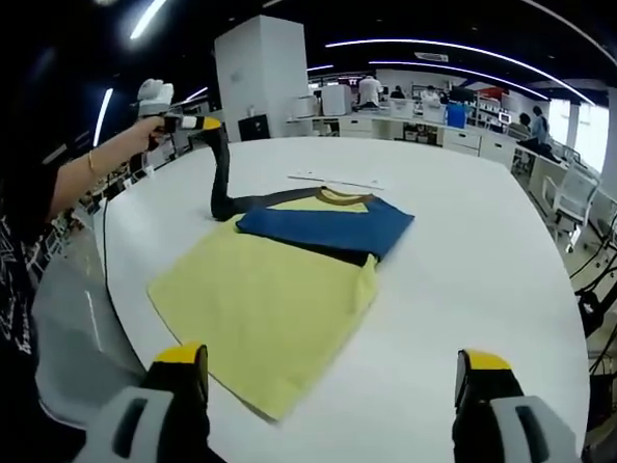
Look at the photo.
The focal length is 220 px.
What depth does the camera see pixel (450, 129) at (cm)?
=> Somewhere near 164.7 centimetres.
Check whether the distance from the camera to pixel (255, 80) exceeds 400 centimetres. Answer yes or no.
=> no
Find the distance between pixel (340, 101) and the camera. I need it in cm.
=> Looks like 219.4 centimetres.
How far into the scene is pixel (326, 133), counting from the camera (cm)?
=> Pixel (326, 133) sits about 367.9 centimetres away.
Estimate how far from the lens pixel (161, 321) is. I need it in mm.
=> Approximately 250 millimetres.
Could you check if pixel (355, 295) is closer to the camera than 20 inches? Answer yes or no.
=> yes
